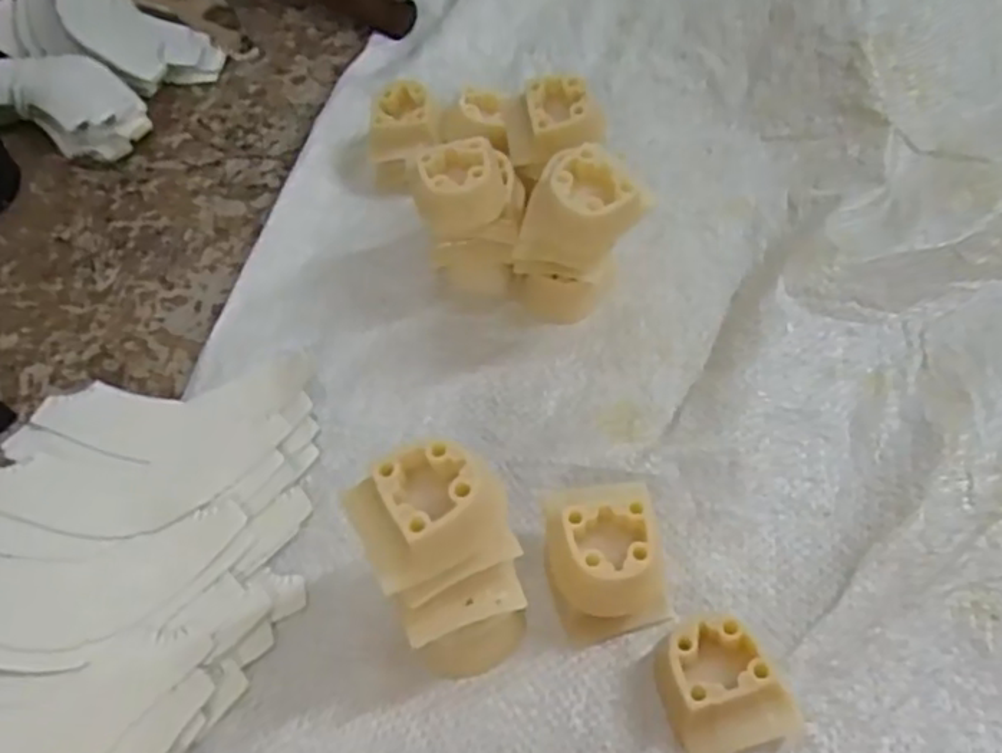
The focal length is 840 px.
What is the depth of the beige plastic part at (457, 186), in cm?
35.8
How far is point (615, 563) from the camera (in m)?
0.28
